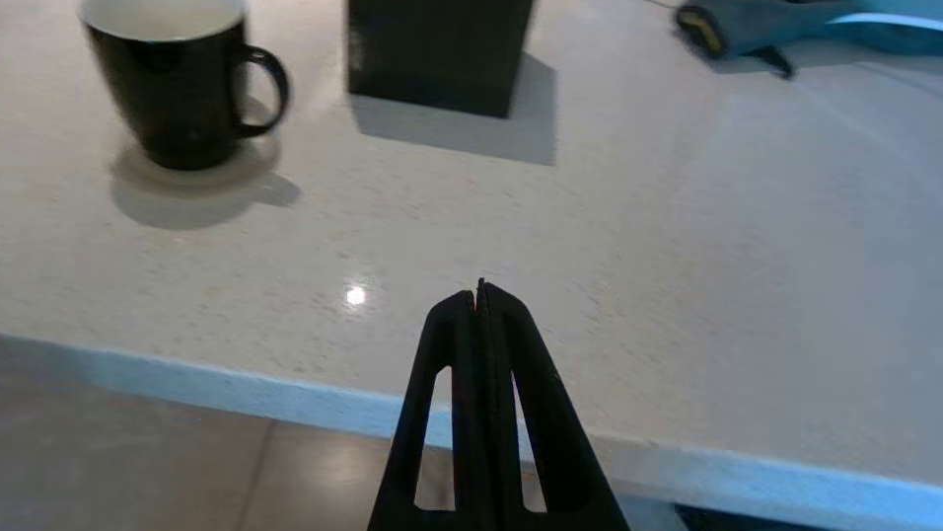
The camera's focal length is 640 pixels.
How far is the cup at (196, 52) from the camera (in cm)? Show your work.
True span ≈ 9.1 cm
Endpoints: (113, 99), (248, 24)
Span in pixels = √((248 - 113)² + (99 - 24)²) = 154 px
Depth = focal length · true span / span in pixels = 640 · 9.1 / 154 = 37.8 cm
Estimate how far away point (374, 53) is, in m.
0.443
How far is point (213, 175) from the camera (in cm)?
40.1
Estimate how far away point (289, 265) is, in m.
0.360
